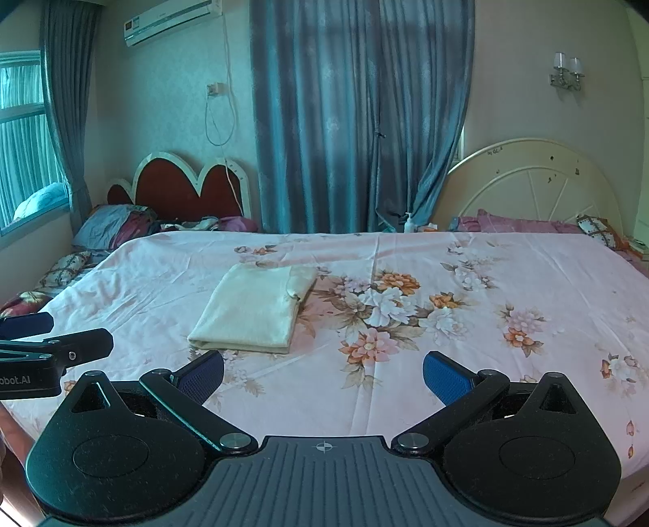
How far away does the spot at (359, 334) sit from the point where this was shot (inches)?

Roughly 19.9 in.

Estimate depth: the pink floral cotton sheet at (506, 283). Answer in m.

The pink floral cotton sheet at (506, 283) sits about 0.618 m away.

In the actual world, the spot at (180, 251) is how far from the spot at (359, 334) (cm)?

I'd say 62.0 cm.

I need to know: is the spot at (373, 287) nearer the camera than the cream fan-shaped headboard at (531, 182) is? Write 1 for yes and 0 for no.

1

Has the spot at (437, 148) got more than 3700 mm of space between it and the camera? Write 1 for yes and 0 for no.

0

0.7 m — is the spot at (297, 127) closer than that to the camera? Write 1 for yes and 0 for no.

0

